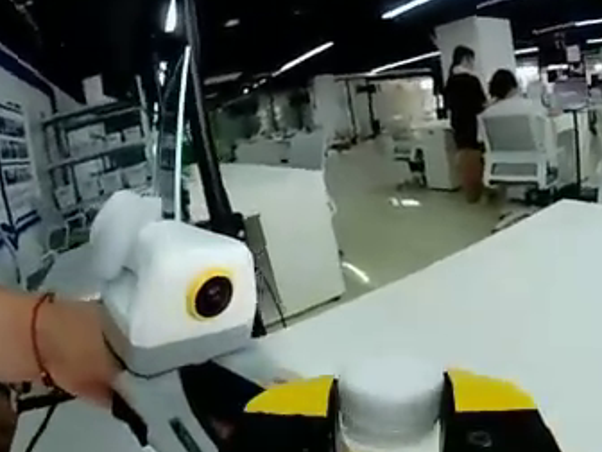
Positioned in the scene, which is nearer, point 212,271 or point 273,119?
point 212,271

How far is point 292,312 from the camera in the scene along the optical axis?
84.05 inches

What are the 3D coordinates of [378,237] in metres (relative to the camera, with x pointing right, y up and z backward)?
(0.651, -0.099, -3.121)

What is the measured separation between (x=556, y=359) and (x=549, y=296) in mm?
141

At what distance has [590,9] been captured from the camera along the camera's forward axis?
136.41 inches

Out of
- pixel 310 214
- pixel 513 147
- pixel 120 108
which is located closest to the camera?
pixel 310 214

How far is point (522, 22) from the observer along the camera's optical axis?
439.8 cm

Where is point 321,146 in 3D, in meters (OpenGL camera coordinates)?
(0.143, 0.579, -2.707)

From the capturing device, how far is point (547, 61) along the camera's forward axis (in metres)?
2.615

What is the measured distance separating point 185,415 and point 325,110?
5320 mm

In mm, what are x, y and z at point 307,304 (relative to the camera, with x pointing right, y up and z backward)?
(28, -448, -2155)

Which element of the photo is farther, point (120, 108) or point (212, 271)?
point (120, 108)

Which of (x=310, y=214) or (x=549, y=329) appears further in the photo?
(x=310, y=214)

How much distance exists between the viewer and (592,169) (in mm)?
2784

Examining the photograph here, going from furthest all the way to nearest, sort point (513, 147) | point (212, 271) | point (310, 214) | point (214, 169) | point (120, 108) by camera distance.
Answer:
point (120, 108)
point (513, 147)
point (310, 214)
point (214, 169)
point (212, 271)

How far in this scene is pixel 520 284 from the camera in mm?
483

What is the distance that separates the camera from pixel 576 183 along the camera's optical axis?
2745 mm

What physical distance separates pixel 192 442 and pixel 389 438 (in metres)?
0.090

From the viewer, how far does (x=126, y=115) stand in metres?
4.429

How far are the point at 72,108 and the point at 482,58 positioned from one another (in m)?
5.572

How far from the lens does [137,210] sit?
168 millimetres

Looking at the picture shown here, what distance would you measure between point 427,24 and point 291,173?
4.407 metres

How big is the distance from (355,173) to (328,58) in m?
1.818
